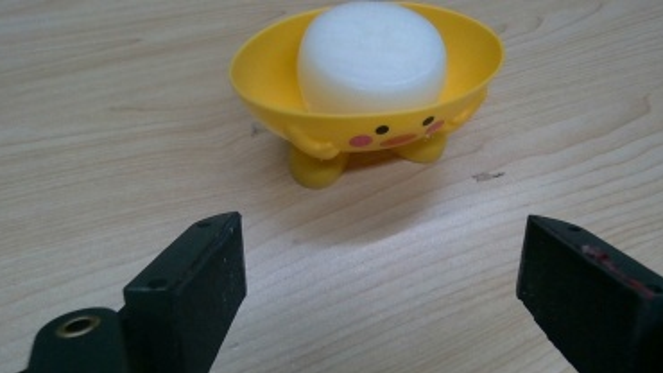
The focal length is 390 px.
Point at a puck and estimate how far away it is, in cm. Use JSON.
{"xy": [371, 56], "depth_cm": 16.0}
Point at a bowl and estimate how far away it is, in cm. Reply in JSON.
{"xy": [269, 69], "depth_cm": 18.4}
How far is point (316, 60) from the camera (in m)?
0.163
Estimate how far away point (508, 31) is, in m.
0.285
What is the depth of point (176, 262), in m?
0.073
